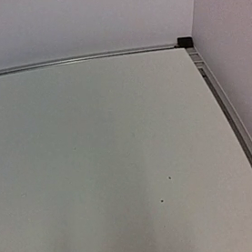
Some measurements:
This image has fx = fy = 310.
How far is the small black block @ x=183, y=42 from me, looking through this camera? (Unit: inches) approximately 24 inches
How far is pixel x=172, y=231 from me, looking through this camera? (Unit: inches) approximately 13 inches
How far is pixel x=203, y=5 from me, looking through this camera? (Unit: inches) approximately 21 inches
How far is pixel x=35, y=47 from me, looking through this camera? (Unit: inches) approximately 23 inches
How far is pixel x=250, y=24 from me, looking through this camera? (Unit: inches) approximately 15 inches
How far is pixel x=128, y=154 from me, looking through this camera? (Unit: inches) approximately 16 inches
